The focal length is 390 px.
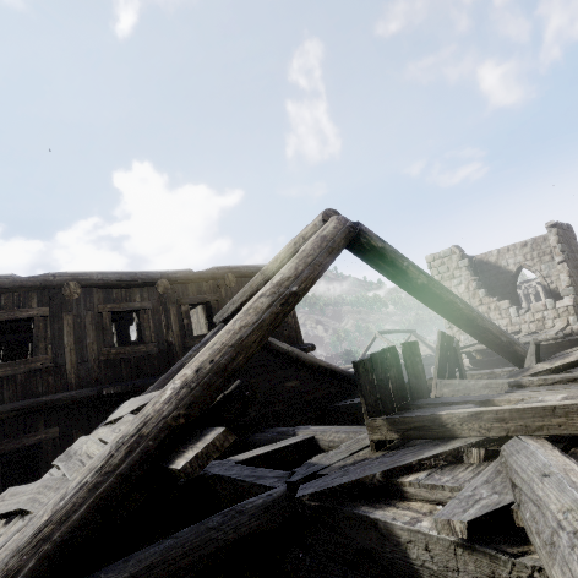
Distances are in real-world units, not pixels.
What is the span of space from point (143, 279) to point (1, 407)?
420 cm

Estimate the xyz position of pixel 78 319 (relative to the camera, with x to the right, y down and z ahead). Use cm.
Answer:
(-515, 71, 997)

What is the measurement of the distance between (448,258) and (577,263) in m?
6.36

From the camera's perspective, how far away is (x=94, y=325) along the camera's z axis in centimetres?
1015

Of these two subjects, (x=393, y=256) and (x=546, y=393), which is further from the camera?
(x=393, y=256)

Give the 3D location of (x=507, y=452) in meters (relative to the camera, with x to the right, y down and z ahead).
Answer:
(1.50, 1.11, 2.67)

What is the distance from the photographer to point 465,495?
2.45 m

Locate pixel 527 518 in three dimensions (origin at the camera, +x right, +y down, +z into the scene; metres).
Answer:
(1.16, 1.11, 1.91)

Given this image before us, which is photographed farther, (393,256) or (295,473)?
(393,256)

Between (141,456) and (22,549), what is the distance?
83 cm

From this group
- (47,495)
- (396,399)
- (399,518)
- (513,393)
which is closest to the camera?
(399,518)

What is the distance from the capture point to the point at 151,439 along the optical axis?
323cm

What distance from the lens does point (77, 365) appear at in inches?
381

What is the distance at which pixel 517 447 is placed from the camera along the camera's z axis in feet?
8.54

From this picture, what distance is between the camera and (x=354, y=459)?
12.8ft

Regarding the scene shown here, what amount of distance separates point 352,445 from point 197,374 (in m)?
1.97

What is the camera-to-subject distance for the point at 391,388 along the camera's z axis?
4.37 metres

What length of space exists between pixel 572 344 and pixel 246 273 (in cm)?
1315

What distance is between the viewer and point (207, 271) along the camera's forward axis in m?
12.3

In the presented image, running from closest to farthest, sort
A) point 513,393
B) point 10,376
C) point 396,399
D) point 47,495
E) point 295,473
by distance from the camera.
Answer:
point 513,393, point 295,473, point 396,399, point 47,495, point 10,376

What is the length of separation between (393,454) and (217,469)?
2909 mm

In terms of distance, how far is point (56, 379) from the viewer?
9.35 metres

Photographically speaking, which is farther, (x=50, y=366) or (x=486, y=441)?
(x=50, y=366)
